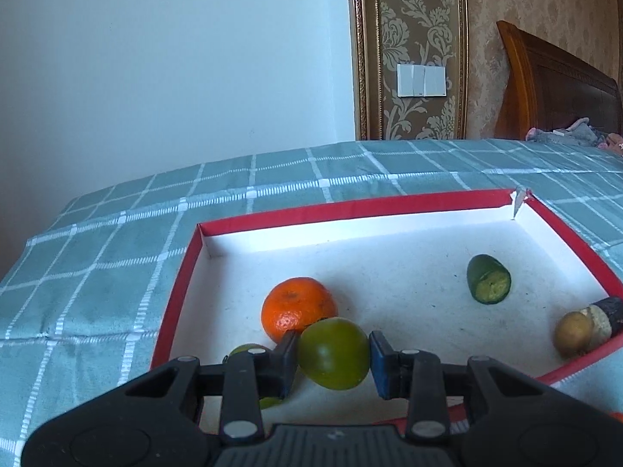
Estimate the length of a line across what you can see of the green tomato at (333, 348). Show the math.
True size ≈ 3.3 cm
Edges: (333, 317), (333, 390)
Size in the image = 390 − 317 = 73 px
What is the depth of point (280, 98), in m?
0.70
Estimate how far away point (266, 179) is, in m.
0.43
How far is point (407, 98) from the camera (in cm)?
76.3
